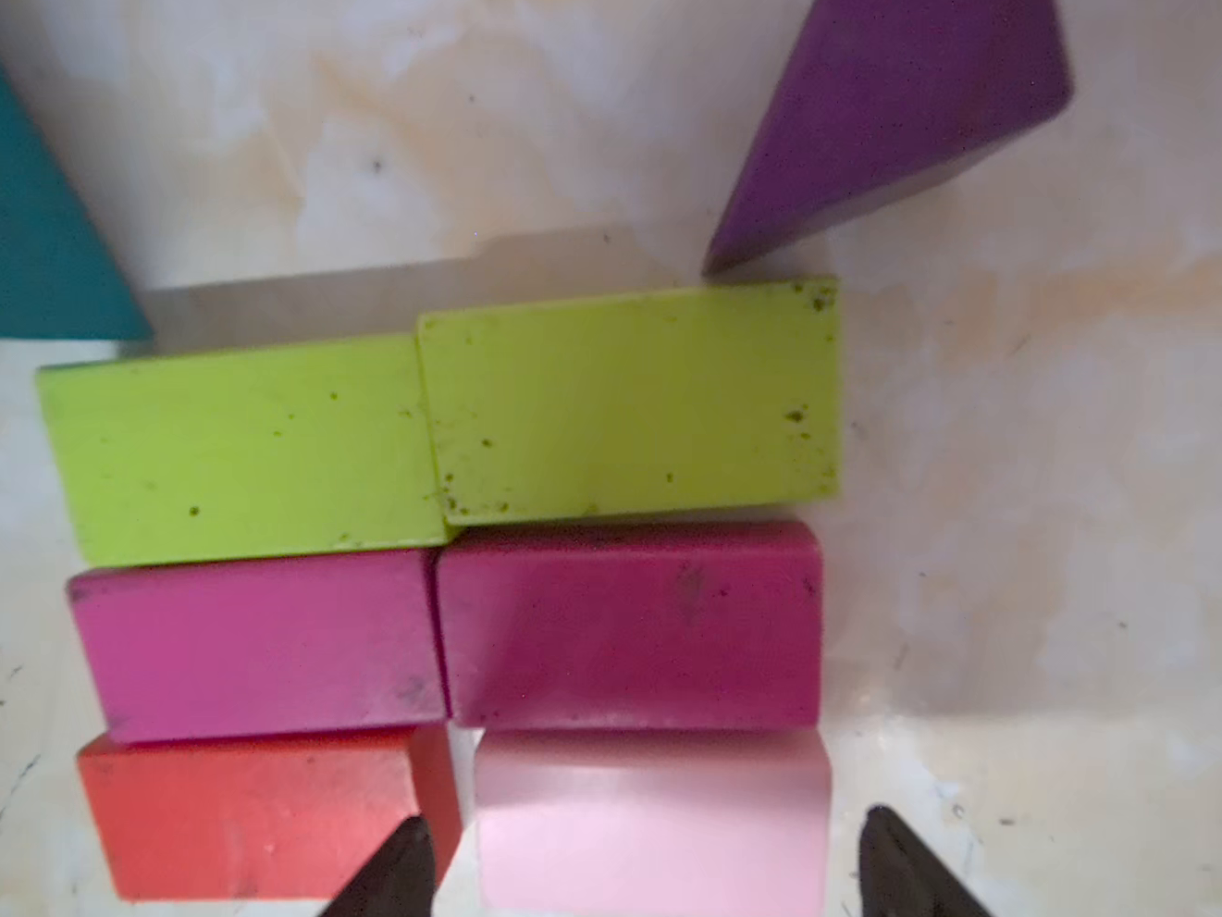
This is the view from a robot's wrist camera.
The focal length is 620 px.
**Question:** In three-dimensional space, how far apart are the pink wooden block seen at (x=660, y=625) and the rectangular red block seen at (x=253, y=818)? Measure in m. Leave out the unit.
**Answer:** 0.080

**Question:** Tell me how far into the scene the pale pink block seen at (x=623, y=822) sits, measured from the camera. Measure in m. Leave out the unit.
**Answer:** 0.106

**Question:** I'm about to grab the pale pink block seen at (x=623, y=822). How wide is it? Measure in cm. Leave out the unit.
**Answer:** 3.2

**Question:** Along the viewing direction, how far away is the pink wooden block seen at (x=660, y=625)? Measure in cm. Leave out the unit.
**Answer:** 9.7

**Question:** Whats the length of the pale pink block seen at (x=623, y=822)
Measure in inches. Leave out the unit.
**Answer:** 2.3

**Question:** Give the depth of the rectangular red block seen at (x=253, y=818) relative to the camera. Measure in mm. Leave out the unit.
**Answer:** 109

